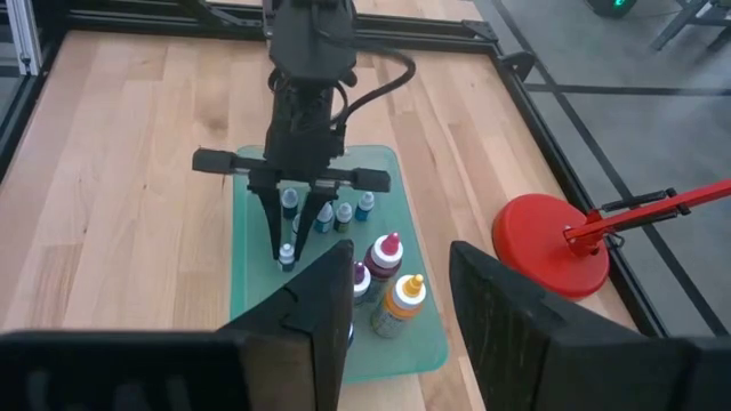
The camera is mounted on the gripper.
**Question:** what is the distance from camera to pixel (677, 75) minus the distance to pixel (127, 266)
A) 61.9 centimeters B) 96.8 centimeters C) 236.3 centimeters D) 151.2 centimeters
**Answer:** C

**Question:** what is the distance from camera to pixel (64, 135) minus the distance to pixel (493, 352)
A) 37.7 centimeters B) 18.8 centimeters
**Answer:** A

**Question:** what is the distance from camera to pixel (531, 42) minus the distance to pixel (264, 46)
A) 201.4 centimeters B) 353.2 centimeters
**Answer:** A

**Question:** Estimate the distance between the camera and pixel (123, 300).
A) 36.3 centimeters B) 53.2 centimeters
**Answer:** A

**Question:** How far is pixel (123, 300) away from pixel (64, 135)?
A) 13.2 centimeters B) 24.4 centimeters
**Answer:** B

**Question:** Estimate the distance that separates pixel (531, 42) and pixel (264, 46).
A) 948.0 centimeters B) 495.6 centimeters C) 259.1 centimeters
**Answer:** C

**Question:** What distance separates pixel (677, 75) from pixel (493, 352)?
A) 191.0 centimeters B) 366.7 centimeters
**Answer:** B

